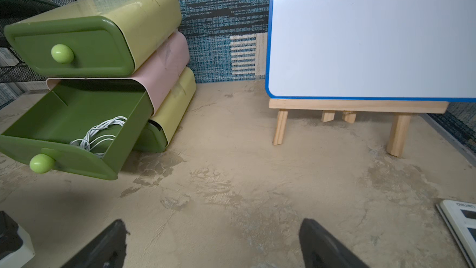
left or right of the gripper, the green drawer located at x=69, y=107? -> Aligning the TCP with the green drawer located at x=69, y=107 requires a shift to the left.
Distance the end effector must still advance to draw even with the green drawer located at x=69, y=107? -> The remaining forward travel before the fingers are even with the green drawer located at x=69, y=107 is 10.7 inches.
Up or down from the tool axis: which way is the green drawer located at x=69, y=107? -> To aim directly at the green drawer located at x=69, y=107, the end effector must shift, in its own frame, down.
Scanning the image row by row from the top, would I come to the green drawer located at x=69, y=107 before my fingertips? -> Yes.
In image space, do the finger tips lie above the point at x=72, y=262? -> Yes.
